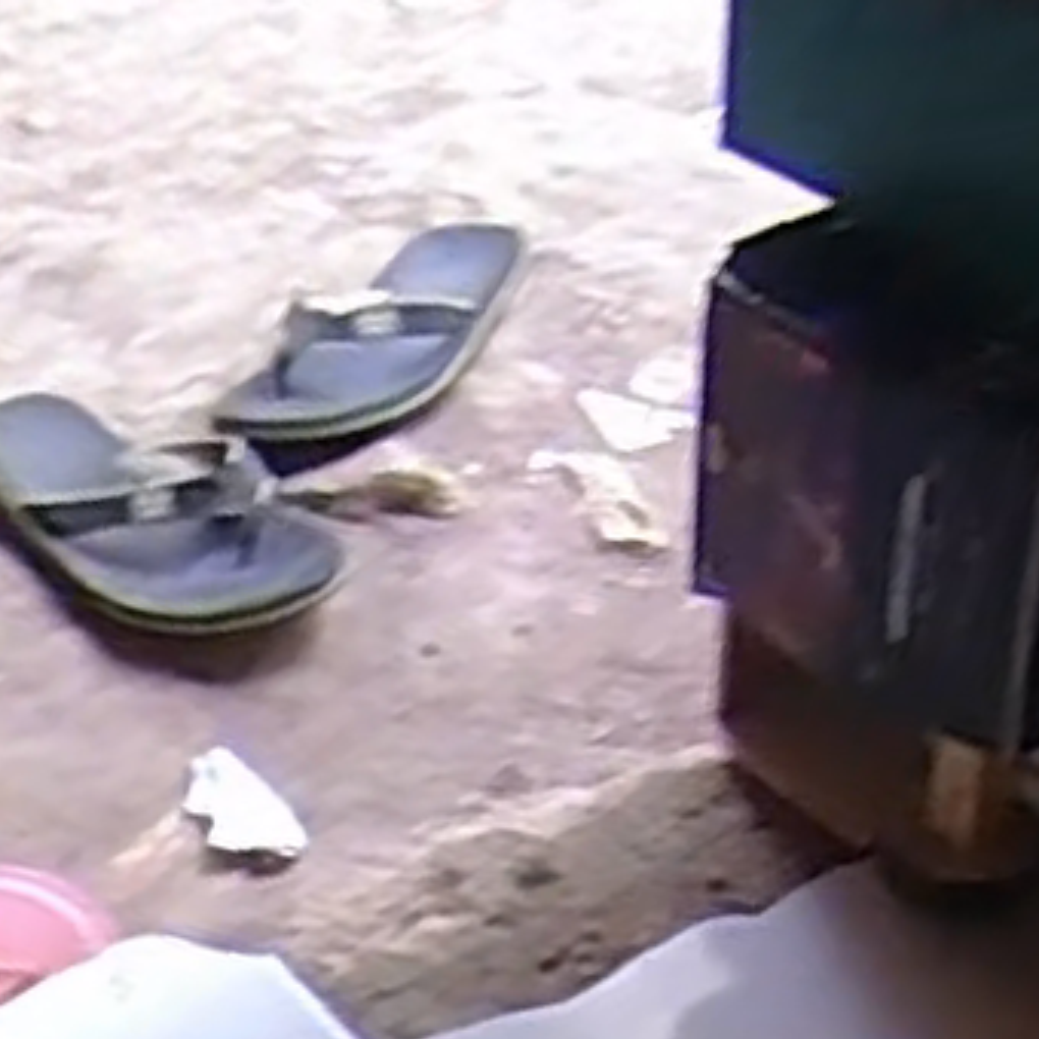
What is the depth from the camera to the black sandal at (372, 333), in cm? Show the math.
Edge pixels: (208, 421), (526, 247)
Actual size parallel to the image plane ~ 21.8 cm
Size in pixels = sqrt((526 - 208)**2 + (421 - 247)**2) = 362 px
Focal length ~ 2160 px
Depth = focal length * actual size / size in pixels = 2160 * 21.8 / 362 = 130.1 cm
